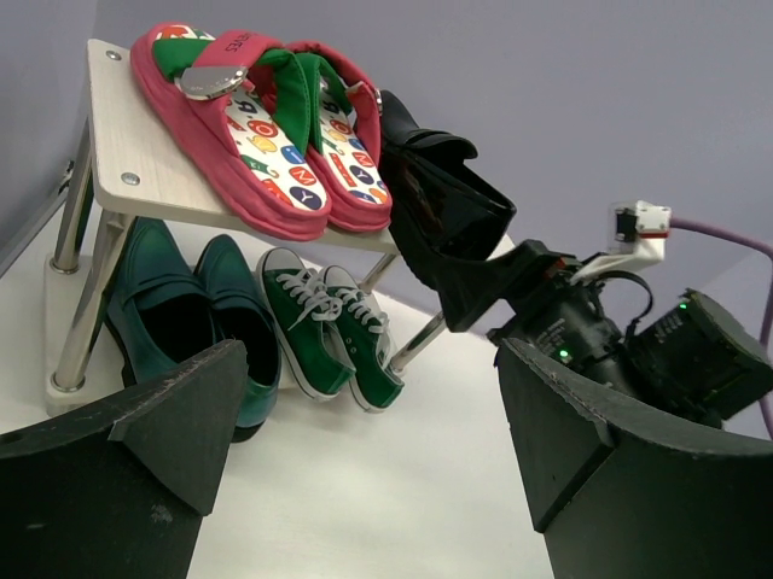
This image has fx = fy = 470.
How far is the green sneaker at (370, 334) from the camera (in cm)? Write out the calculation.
Actual size ≈ 6.6 cm
Edges: (344, 342), (386, 330)
Size in the image = sqrt((386 - 344)^2 + (342 - 330)^2) = 44 px
Distance = focal length * actual size / size in the image = 470 * 6.6 / 44 = 70.5 cm
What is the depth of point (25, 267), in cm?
59.6
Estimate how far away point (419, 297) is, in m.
1.023
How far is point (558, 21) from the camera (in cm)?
64.1
